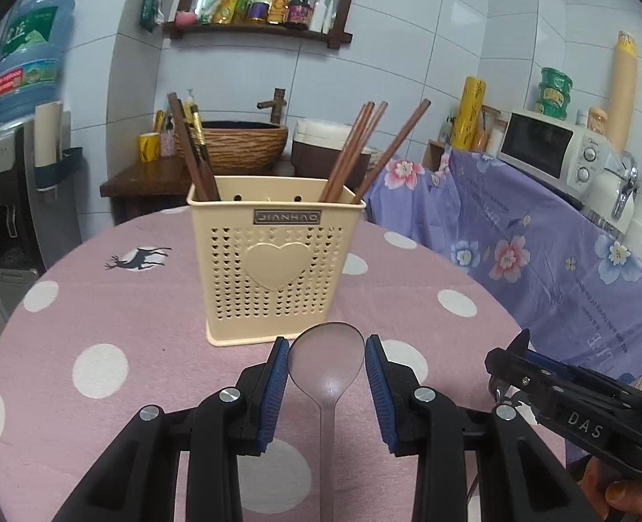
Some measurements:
Prompt: Could you tell me how far apart the translucent plastic spoon seen at <327, 378> and the pink polka-dot tablecloth seen at <102, 312> really are?
Response: 12.0 inches

Prompt: From the camera, how far is the spot at pixel <402, 319>?
Response: 13.6 inches

Prompt: Report the depth value at the pink polka-dot tablecloth seen at <102, 312>.
Response: 10.0 inches

Prompt: Could you tell me how far apart the spot at pixel <470, 167> and the spot at pixel <460, 466> really are?
Response: 44.6 inches

